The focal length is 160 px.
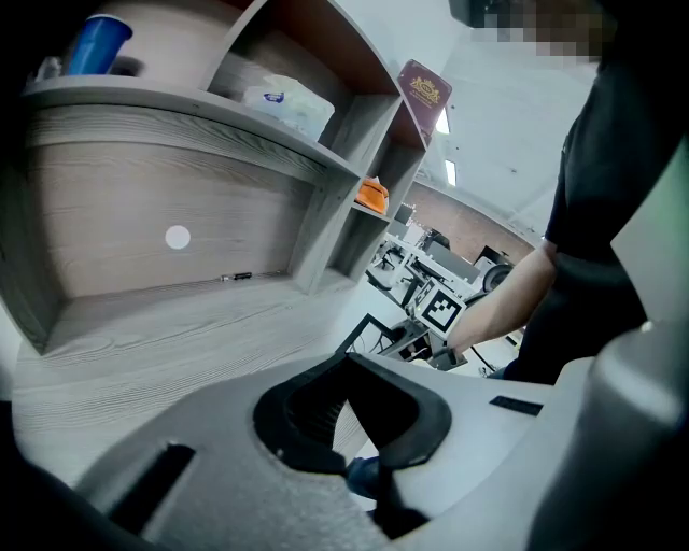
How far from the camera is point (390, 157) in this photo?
20.24 inches

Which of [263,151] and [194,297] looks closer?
[263,151]

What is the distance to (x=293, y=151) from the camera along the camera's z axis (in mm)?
291

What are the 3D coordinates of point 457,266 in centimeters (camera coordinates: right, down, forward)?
(172.0, -9.6, 216.1)

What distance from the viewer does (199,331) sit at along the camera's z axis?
229 mm

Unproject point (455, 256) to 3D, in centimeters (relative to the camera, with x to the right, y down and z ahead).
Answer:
(170.0, -24.2, 215.7)

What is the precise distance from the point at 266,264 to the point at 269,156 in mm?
282

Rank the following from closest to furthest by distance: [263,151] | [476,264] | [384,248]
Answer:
[263,151], [476,264], [384,248]

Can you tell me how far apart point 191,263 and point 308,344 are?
0.315 m

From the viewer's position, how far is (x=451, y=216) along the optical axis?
407.1 cm

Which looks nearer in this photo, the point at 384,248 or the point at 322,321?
the point at 322,321

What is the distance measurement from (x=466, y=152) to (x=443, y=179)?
65.16 inches

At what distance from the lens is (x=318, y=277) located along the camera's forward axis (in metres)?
0.441

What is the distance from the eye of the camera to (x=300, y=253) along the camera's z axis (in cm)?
46.4

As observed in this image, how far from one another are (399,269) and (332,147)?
8.712ft

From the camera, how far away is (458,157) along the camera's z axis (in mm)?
2677

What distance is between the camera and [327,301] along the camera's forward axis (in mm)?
477
